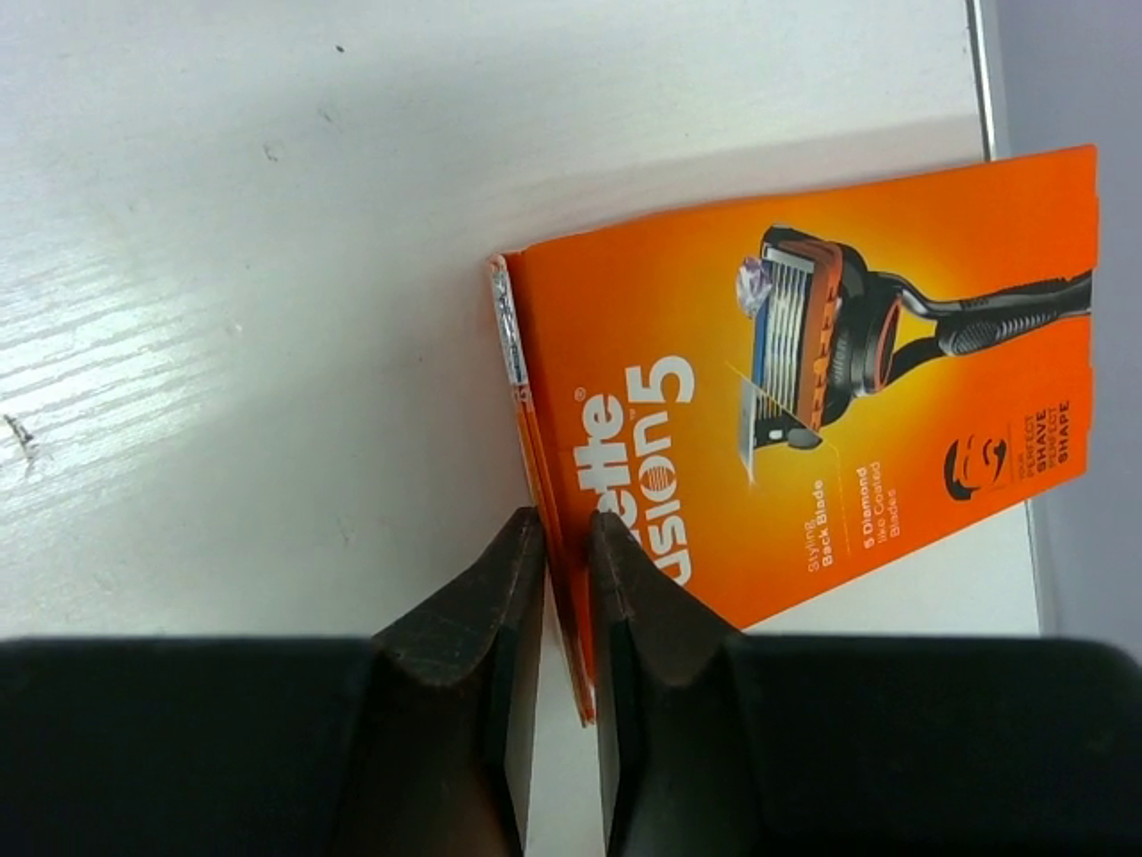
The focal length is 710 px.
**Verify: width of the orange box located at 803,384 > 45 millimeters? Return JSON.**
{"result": true}

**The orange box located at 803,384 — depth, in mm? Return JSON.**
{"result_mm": 167}

